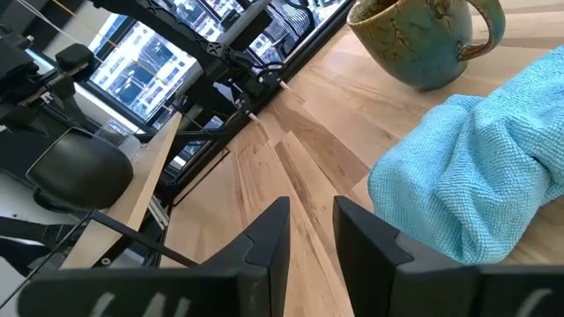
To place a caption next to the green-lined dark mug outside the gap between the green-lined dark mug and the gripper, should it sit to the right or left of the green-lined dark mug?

right

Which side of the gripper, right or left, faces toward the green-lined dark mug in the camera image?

right

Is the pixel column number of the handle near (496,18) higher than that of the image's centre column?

yes

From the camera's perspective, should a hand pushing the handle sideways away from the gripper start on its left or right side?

left

